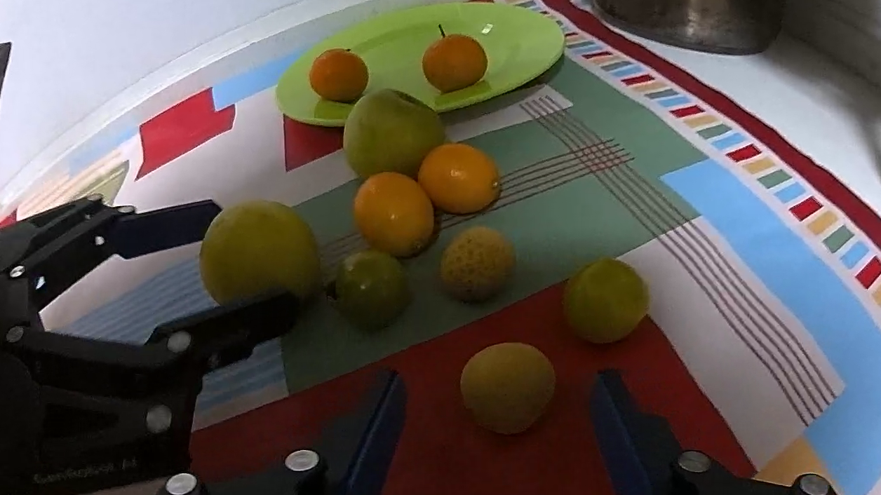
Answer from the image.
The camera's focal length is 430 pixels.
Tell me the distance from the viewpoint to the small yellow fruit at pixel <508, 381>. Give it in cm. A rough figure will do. 12 centimetres
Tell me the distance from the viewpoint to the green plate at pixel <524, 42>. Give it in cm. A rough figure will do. 30 centimetres
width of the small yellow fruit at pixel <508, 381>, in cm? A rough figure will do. 3 centimetres
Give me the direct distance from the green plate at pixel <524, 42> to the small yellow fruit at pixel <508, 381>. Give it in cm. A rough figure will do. 27 centimetres
